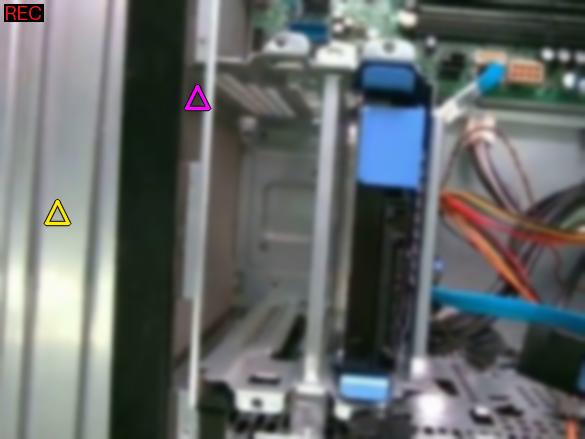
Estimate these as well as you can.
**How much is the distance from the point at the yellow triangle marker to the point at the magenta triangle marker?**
22.6 cm

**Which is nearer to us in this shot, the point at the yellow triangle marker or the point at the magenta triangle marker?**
the point at the magenta triangle marker

